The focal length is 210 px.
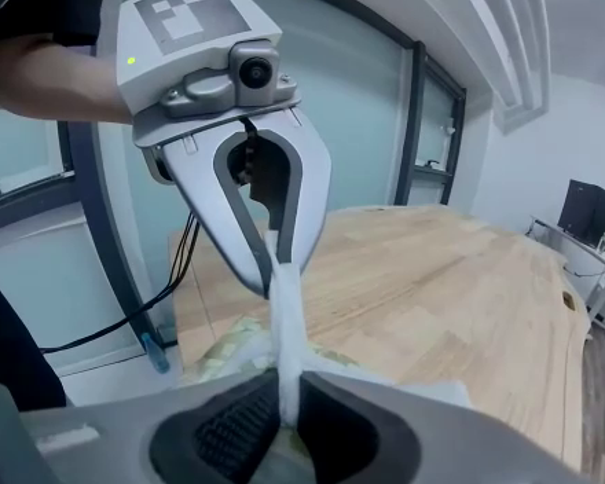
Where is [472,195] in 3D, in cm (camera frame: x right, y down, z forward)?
(171.8, -50.8, 181.8)

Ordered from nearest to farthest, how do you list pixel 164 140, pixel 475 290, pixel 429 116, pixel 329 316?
pixel 164 140 → pixel 329 316 → pixel 475 290 → pixel 429 116

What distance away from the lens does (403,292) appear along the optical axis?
0.974 ft

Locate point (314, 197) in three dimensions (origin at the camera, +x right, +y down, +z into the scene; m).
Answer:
(0.006, -0.023, 0.109)

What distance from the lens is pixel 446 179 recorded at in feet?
6.56

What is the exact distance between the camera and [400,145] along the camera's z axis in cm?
139.6

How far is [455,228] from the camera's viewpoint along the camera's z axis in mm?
685

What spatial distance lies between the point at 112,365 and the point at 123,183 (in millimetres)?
917

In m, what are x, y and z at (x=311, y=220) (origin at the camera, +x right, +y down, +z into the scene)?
(0.005, -0.011, 0.106)

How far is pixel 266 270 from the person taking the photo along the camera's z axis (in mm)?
96

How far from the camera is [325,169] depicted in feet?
0.38

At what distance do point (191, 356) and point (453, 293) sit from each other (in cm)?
38.2

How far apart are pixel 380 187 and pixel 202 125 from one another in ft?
5.03

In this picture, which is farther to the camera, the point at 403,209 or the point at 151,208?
the point at 403,209

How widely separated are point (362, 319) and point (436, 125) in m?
2.15

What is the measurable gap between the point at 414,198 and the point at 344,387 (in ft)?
6.67

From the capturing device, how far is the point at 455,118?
1.73m

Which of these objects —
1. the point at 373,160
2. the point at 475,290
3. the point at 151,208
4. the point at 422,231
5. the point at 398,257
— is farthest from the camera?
the point at 373,160

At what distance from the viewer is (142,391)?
2.065ft

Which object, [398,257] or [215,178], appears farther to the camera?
[398,257]

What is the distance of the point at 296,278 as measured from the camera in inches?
3.76

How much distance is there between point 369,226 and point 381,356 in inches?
17.88

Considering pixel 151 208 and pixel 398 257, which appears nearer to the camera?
pixel 398 257
